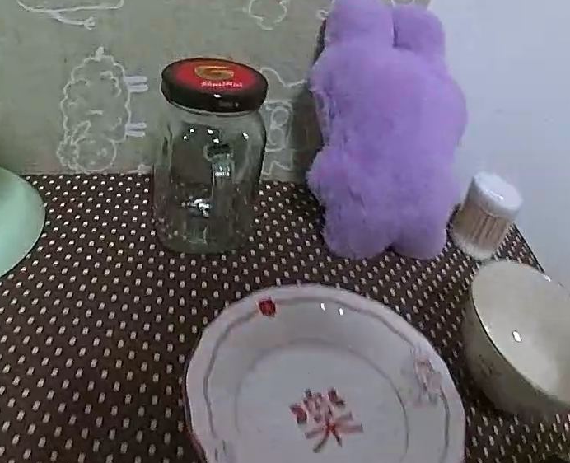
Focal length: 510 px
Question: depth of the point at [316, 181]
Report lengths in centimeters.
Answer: 40.9

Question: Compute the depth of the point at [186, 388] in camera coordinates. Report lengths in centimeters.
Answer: 26.1

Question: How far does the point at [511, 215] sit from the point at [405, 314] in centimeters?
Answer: 15.6

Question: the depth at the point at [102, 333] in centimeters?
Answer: 31.4

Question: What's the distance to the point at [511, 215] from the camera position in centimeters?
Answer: 44.8

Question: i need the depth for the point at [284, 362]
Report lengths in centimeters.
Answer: 32.0

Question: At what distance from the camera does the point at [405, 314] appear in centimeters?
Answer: 39.5

